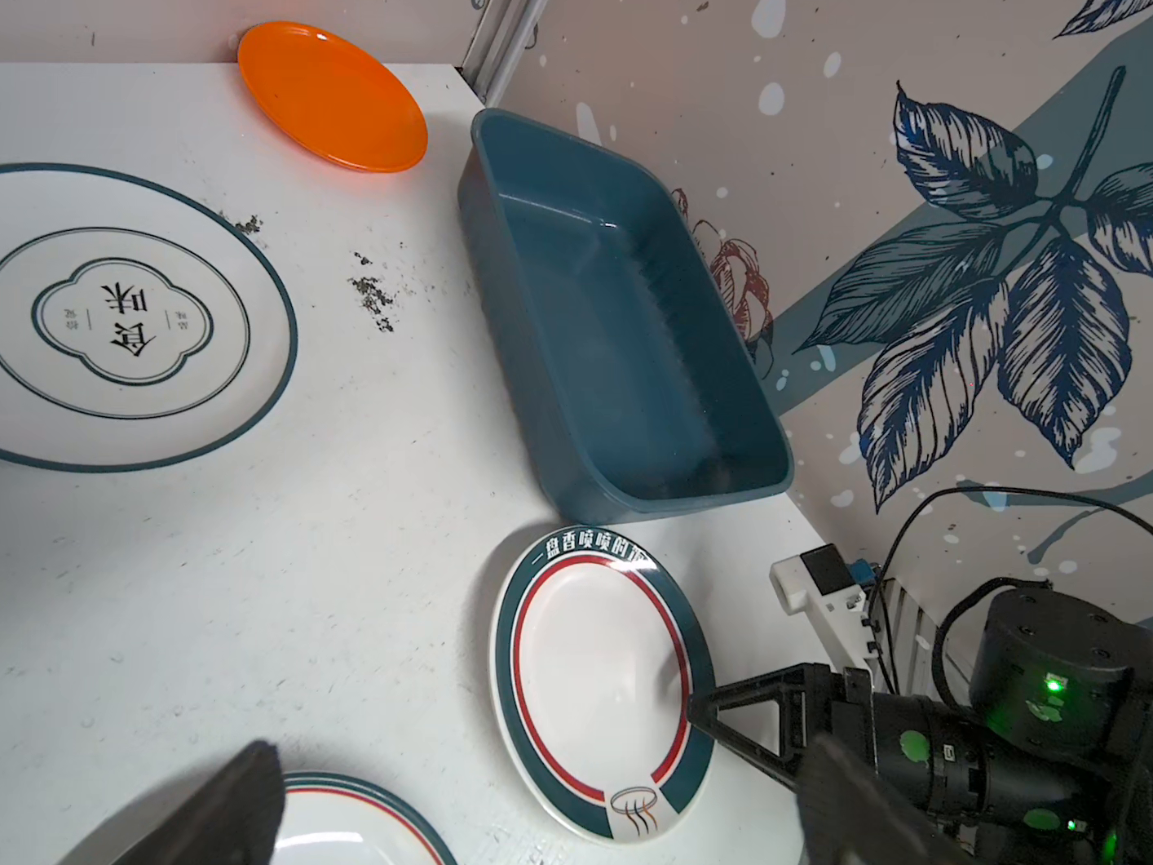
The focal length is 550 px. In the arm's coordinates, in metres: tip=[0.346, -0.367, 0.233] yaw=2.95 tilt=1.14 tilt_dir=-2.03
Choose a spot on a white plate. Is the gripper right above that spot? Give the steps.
White plate: pixel (72, 320)
Spot straight below the gripper: (289, 826)
Offset right in the image ~ -0.161 m
Offset up in the image ~ 0.209 m
Image right, in the arm's axes = (cos(yaw), sin(yaw)) = (cos(2.95), sin(2.95)) = (-0.982, 0.190)
Image up, in the arm's axes = (-sin(yaw), cos(yaw)) = (-0.190, -0.982)
Move = offset right * image right + offset up * image up = -0.161 * (-0.982, 0.190) + 0.209 * (-0.190, -0.982) = (0.118, -0.236) m
New position = tip + move = (0.346, -0.367) + (0.118, -0.236) = (0.464, -0.603) m
Length of the move = sqrt(0.118**2 + (-0.236)**2) = 0.264 m
Lined up (within 0.02 m)? 0.264 >= 0.02, so no
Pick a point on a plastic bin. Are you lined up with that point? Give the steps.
Plastic bin: pixel (648, 422)
Spot straight below the gripper: (289, 826)
Offset right in the image ~ 0.241 m
Offset up in the image ~ 0.295 m
Image right, in the arm's axes = (cos(yaw), sin(yaw)) = (cos(2.95), sin(2.95)) = (-0.982, 0.190)
Image up, in the arm's axes = (-sin(yaw), cos(yaw)) = (-0.190, -0.982)
Move = offset right * image right + offset up * image up = 0.241 * (-0.982, 0.190) + 0.295 * (-0.190, -0.982) = (-0.293, -0.244) m
New position = tip + move = (0.346, -0.367) + (-0.293, -0.244) = (0.053, -0.611) m
Length of the move = sqrt((-0.293)**2 + (-0.244)**2) = 0.381 m
Lined up (within 0.02 m)? 0.381 >= 0.02, so no
